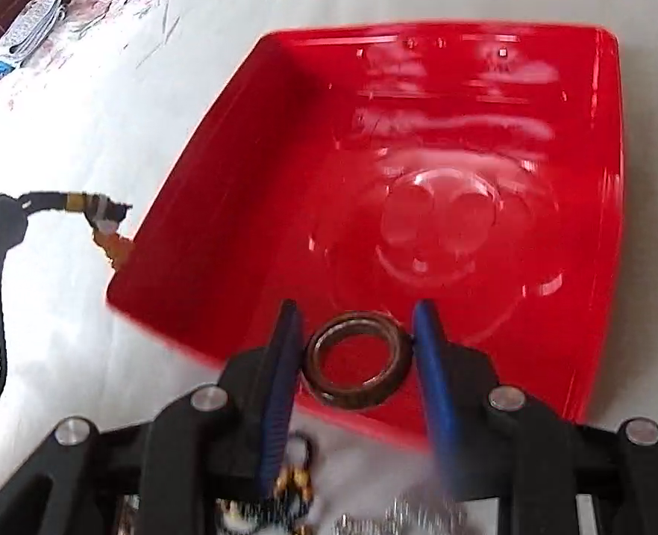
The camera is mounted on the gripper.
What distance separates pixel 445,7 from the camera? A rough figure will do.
35 centimeters
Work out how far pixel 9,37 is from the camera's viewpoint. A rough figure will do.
163 centimeters
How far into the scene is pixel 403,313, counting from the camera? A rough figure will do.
25 centimeters
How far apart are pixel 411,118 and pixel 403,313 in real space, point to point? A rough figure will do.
14 centimeters
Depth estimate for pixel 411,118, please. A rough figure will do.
31 centimeters
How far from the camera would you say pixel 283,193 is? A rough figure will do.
32 centimeters
